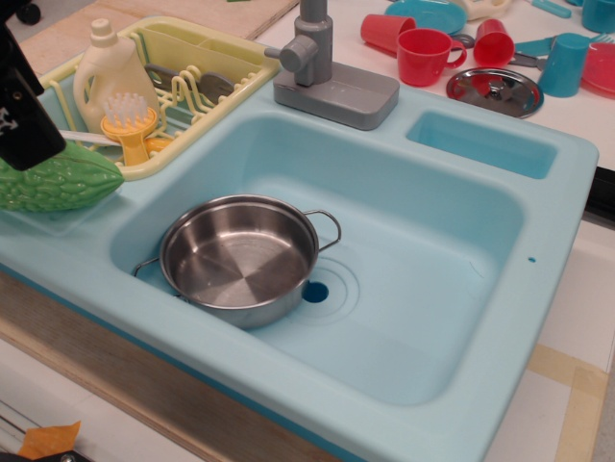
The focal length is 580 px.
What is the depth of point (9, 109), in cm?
24.0
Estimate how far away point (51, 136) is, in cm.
26.9
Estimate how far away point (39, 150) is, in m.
0.28
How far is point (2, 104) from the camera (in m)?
0.24
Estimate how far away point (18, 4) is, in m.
0.25
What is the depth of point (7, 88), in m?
0.24
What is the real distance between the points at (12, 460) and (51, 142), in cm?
14.5
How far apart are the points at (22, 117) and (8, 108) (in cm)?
1.5
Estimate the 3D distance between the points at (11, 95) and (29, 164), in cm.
4.3
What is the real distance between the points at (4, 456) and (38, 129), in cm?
14.8
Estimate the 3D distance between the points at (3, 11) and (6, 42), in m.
0.06
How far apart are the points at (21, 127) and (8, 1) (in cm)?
5.4
